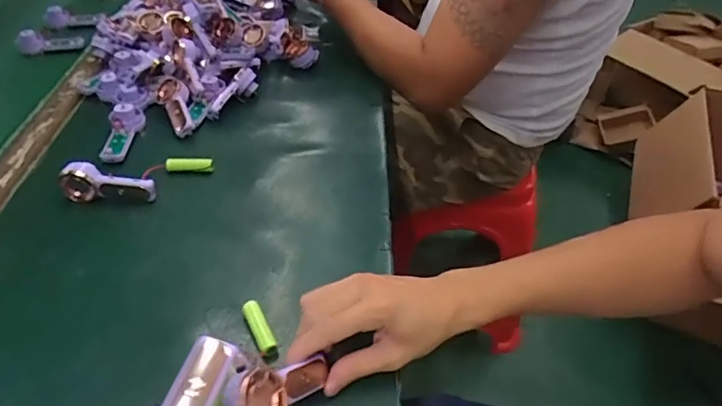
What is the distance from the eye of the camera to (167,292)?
56.0cm

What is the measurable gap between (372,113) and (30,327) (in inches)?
18.19

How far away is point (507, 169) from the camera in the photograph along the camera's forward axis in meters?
0.89

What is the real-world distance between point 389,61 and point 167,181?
14.00 inches

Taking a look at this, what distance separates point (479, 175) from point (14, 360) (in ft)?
2.27

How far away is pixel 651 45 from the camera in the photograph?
169.0cm

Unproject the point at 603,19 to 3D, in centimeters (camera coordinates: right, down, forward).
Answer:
(33.1, -25.1, 70.3)

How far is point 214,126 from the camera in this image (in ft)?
2.13

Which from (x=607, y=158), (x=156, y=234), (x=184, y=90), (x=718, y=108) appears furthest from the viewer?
(x=607, y=158)

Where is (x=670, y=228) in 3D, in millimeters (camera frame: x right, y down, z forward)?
(261, 21, 433)

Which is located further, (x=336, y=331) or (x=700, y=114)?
(x=700, y=114)

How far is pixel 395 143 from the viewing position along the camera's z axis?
0.86 metres

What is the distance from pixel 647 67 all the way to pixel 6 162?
179.4cm

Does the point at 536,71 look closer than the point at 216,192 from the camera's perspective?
No

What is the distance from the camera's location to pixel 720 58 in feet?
5.49

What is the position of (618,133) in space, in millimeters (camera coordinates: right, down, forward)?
(925, -251, 1845)

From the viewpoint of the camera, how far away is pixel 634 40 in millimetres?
1693

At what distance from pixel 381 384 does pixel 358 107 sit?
406 millimetres

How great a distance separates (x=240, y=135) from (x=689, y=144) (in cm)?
132.2

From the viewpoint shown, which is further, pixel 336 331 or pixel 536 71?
pixel 536 71

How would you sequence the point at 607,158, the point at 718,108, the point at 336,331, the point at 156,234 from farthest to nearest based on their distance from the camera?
the point at 607,158, the point at 718,108, the point at 156,234, the point at 336,331

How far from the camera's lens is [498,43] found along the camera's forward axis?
64.7 cm

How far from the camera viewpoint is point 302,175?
601 mm
